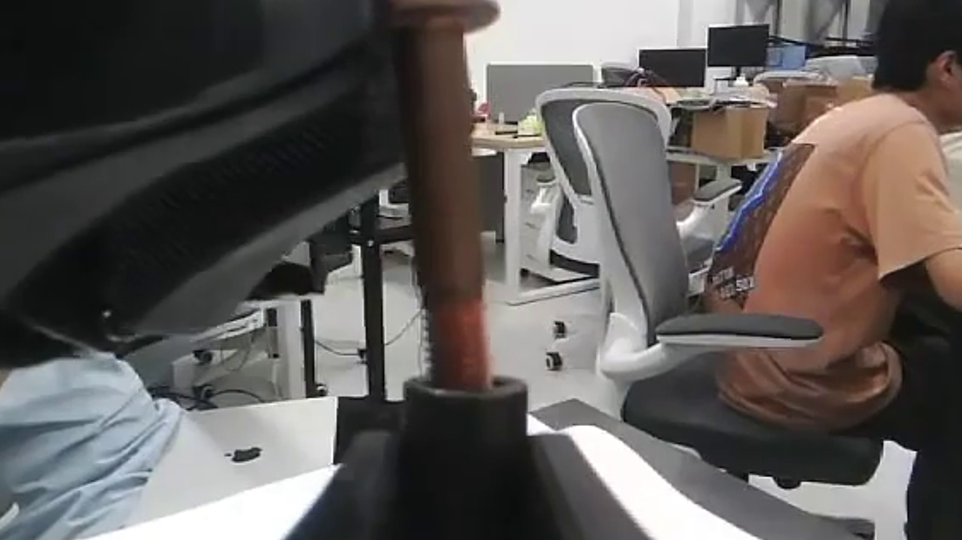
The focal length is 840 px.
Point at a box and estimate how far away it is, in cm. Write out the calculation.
Location: (730, 132)
Edges: (692, 132), (764, 132)
Size in the image = 764 - 692 = 72 px
True size ≈ 27.4 cm
Depth = focal length · true size / size in the image = 840 · 27.4 / 72 = 319.7 cm
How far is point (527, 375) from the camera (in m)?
2.853
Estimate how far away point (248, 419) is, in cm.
115.5
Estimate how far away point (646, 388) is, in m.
1.636
